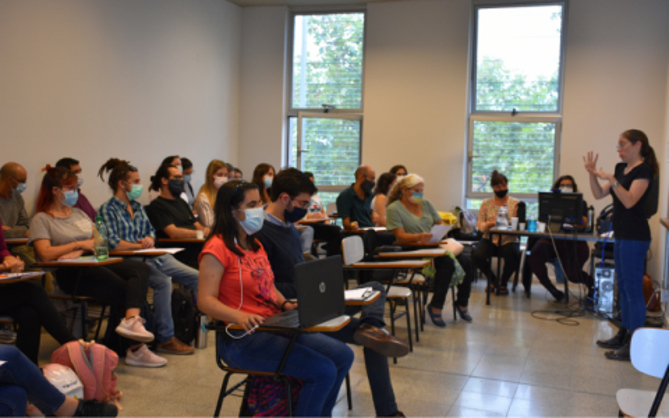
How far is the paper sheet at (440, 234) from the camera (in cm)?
483.0
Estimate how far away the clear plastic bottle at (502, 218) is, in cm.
621.9
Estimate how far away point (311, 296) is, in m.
2.295
